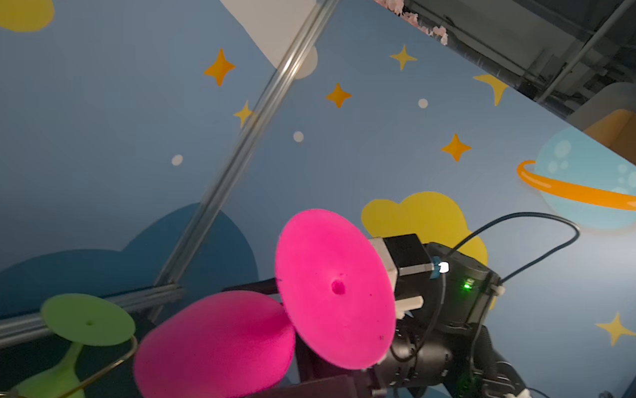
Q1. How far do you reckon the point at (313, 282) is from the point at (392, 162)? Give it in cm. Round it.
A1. 67 centimeters or so.

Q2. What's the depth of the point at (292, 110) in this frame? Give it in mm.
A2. Depth: 857 millimeters.

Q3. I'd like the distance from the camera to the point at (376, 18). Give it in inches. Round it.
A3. I'd estimate 32 inches.

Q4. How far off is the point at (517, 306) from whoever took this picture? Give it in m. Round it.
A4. It's 0.69 meters away.

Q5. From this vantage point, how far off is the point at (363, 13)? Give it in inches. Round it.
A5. The point at (363, 13) sits about 32 inches away.

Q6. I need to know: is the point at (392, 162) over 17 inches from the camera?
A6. yes

